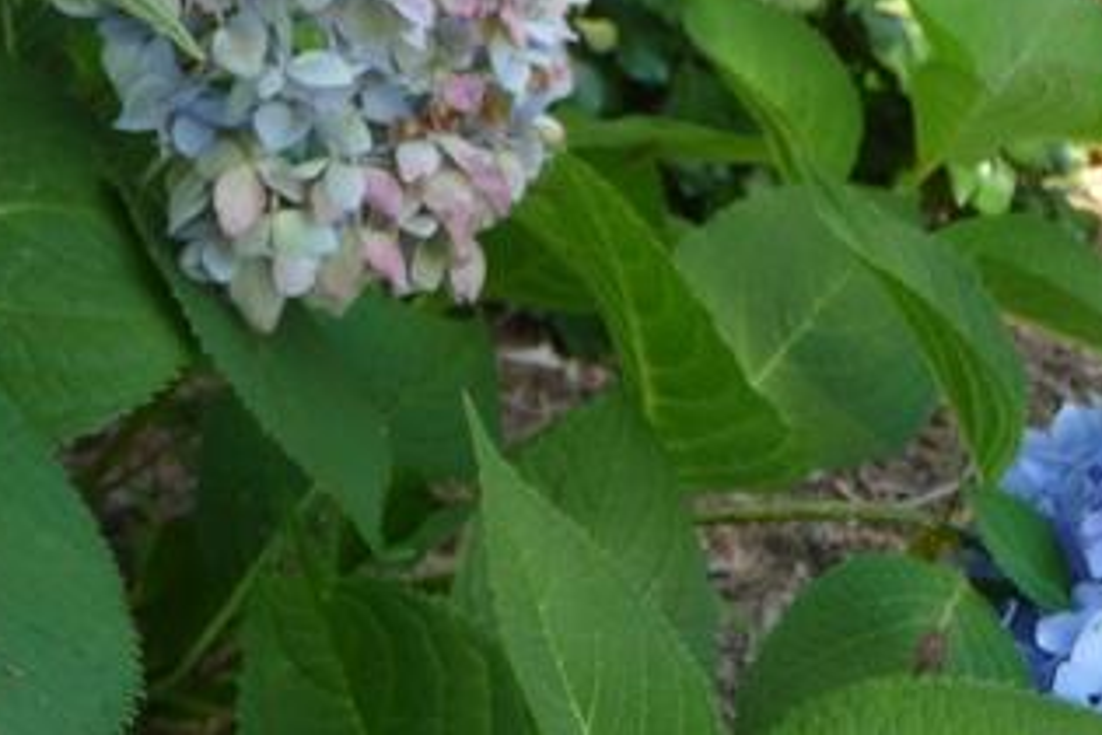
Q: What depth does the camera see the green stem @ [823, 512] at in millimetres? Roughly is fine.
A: ~822mm
